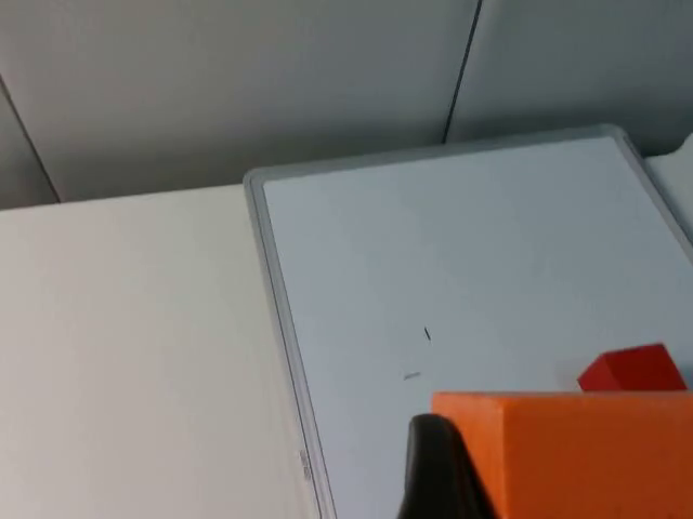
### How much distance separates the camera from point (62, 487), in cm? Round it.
about 46 centimeters

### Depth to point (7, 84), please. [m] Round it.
about 0.54 meters

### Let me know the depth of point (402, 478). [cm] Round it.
about 47 centimeters

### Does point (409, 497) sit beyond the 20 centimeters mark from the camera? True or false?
false

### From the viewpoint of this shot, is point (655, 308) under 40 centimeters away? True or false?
false

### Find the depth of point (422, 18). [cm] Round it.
about 56 centimeters

